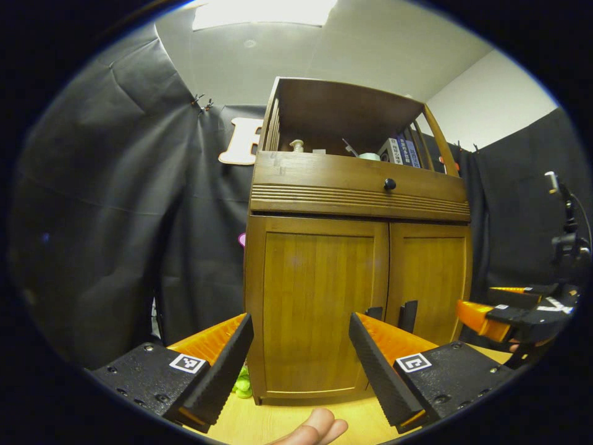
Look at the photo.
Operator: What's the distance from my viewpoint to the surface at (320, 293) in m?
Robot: ~0.32 m.
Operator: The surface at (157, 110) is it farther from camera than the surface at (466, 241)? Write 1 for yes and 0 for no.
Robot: 1
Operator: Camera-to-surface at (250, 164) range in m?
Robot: ~0.80 m.
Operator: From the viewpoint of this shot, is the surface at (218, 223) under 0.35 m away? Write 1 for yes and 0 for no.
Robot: 0
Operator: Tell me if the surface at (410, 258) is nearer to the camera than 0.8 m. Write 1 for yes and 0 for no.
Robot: 1
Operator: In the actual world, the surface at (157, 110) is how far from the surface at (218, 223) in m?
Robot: ~0.59 m.
